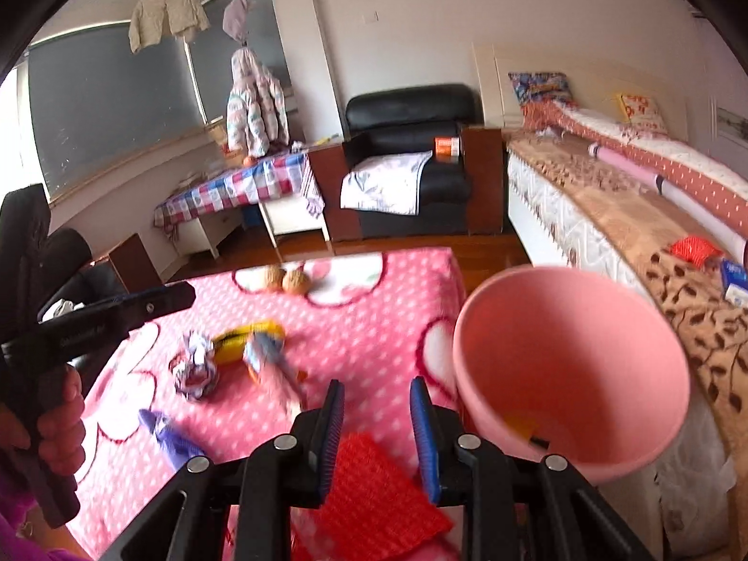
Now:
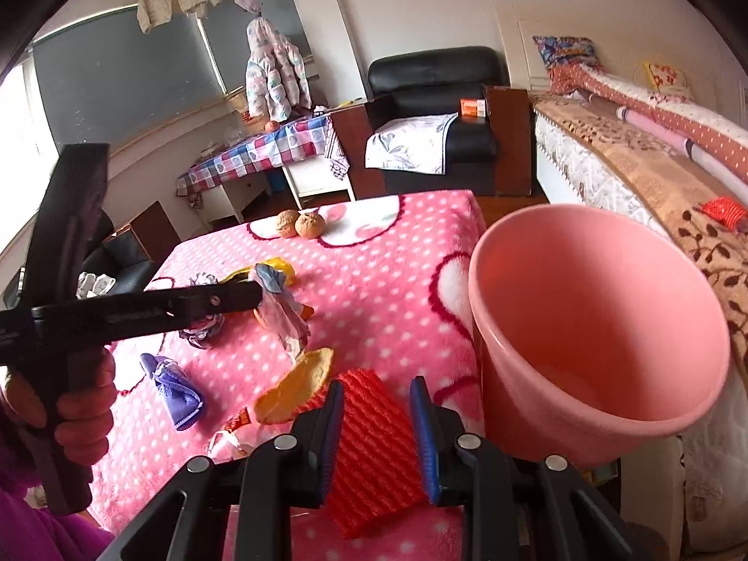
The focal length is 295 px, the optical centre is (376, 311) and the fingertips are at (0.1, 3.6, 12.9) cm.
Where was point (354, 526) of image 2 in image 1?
out of view
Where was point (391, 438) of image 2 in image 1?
[393, 495]
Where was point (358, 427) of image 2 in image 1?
[363, 486]
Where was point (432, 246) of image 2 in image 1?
[416, 309]
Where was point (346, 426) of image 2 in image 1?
[351, 485]
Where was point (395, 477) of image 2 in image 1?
[399, 525]
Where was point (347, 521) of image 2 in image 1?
out of view
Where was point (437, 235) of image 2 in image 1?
[420, 298]
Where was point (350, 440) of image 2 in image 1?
[357, 497]
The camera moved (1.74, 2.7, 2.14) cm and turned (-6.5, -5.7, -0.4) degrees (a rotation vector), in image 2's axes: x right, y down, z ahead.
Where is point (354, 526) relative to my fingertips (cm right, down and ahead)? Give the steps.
In image 1: out of view, so can't triangulate
Estimated depth ≈ 11.1 cm
Right of the camera ≈ -1.0 cm
Down from the camera ≈ 10.1 cm
Offset = (right, down, depth) - fingertips = (-1.0, 10.1, 11.1) - (0.1, 3.6, 12.9) = (-1.1, 6.5, -1.8) cm
Between the fingers? no
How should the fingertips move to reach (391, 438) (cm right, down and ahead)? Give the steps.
In image 1: (393, 495)
Lens distortion: significant, but it mostly cancels in the depth
Corrected for the turn = (393, 495) rotated by (6.5, 5.7, 0.4) degrees = (420, 453)
Shift in x = 420 - 391 = 29 px
Pixels from centre = 420 - 376 = 44 px
Depth = (focal length · move right - pixels from centre · move ahead) / shift = (295 · 1.74 - 44 · 2.14) / 29 = (513.3 - 94.16) / 29 = 419.14 / 29 = 14.5 cm
Right of the camera ≈ 0.8 cm
Down from the camera ≈ 6.7 cm
Offset = (right, down, depth) - fingertips = (0.8, 6.7, 14.5) - (0.1, 3.6, 12.9) = (0.7, 3.1, 1.6) cm
Between the fingers? no
